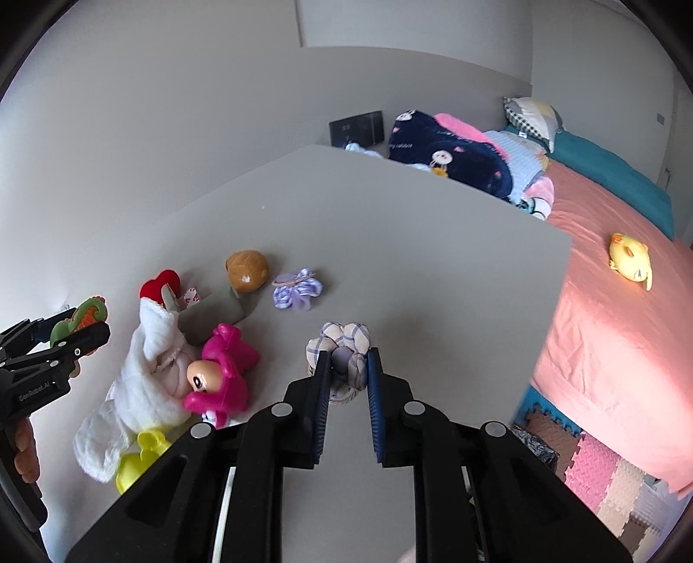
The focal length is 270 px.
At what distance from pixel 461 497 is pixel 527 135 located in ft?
6.195

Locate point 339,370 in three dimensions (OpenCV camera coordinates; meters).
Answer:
(-0.004, 0.035, 0.118)

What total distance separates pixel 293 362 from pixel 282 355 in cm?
1.0

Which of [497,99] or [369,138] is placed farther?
[497,99]

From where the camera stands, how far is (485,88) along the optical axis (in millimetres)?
879

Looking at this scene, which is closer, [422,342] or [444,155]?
[422,342]

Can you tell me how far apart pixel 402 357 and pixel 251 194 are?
0.316 m

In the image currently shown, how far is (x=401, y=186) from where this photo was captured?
328 millimetres

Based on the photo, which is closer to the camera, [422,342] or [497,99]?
[422,342]

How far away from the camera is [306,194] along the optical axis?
1.096 ft

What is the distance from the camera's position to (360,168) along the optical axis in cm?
37.7

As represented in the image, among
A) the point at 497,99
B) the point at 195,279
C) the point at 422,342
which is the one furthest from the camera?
the point at 497,99

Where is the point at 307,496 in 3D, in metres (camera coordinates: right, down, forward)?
(-0.023, 0.115, 0.117)

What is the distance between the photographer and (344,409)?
153 millimetres

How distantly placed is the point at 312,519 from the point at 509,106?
1880 mm

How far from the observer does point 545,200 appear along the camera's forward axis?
0.689 m

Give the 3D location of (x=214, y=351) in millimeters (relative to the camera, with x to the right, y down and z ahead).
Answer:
(-84, 36, 148)

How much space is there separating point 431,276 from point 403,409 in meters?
0.161

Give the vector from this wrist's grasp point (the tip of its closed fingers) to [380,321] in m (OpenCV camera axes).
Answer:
(0.022, -0.015, 0.064)

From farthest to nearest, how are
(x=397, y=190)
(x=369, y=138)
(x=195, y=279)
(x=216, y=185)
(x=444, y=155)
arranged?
(x=369, y=138), (x=444, y=155), (x=216, y=185), (x=397, y=190), (x=195, y=279)

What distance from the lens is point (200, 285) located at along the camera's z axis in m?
0.236

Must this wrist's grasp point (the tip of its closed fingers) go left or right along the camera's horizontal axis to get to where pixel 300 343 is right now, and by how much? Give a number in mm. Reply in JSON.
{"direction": "left", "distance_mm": 35}

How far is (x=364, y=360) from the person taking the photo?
0.117m

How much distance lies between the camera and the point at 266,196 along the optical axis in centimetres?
34.4

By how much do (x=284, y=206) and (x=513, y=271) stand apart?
0.272 meters

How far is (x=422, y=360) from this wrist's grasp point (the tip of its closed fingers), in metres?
0.064

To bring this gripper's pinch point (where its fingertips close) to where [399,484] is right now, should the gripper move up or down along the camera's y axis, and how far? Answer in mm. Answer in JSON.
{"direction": "down", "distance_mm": 71}
